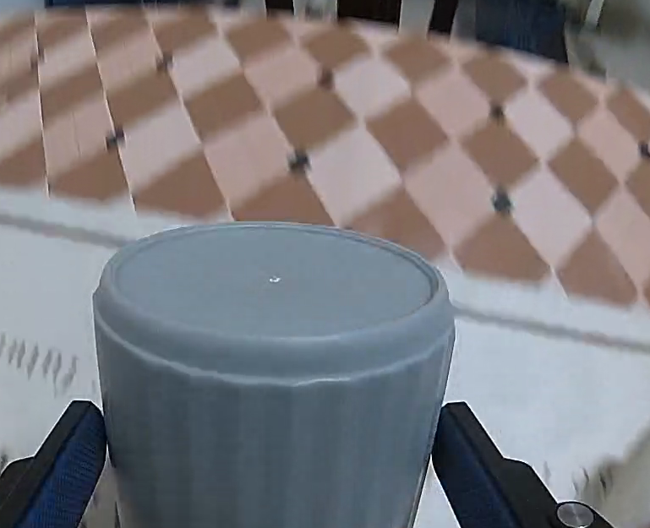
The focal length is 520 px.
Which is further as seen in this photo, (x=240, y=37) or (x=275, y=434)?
(x=240, y=37)

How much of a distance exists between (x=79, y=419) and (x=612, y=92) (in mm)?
400

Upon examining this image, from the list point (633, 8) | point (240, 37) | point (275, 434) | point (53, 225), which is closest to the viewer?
point (275, 434)

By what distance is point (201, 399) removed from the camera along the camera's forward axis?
8.0 cm

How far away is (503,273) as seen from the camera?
9.70 inches

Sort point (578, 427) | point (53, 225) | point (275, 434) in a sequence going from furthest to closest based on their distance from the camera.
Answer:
point (53, 225) > point (578, 427) > point (275, 434)

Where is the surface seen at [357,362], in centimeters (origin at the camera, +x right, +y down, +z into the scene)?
(0.5, 1.6, 8.1)

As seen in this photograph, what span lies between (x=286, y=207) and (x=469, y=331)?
0.108m

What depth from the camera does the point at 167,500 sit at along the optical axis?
0.290 feet

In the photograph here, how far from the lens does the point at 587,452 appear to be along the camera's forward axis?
19.9 cm

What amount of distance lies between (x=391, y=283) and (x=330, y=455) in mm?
35

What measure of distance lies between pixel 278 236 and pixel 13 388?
164 millimetres

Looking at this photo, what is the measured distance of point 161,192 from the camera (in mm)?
265

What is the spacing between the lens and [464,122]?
0.304 meters

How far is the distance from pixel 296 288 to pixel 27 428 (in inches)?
6.63

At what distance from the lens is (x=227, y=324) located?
0.272 feet

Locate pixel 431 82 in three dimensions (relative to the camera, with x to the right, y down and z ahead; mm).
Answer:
(72, -119, 325)

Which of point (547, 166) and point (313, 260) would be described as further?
point (547, 166)

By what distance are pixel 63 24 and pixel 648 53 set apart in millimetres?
2218

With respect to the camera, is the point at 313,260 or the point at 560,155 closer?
the point at 313,260

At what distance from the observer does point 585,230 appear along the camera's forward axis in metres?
0.265

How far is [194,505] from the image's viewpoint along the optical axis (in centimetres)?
8.6

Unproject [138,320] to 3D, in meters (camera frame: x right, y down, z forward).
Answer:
(-0.031, 0.010, 0.084)
